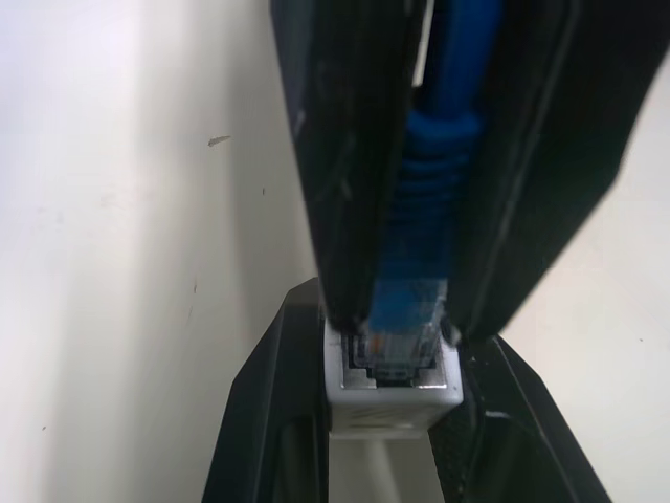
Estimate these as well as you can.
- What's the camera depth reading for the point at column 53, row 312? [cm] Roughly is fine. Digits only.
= 10
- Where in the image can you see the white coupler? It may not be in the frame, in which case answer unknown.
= column 392, row 394
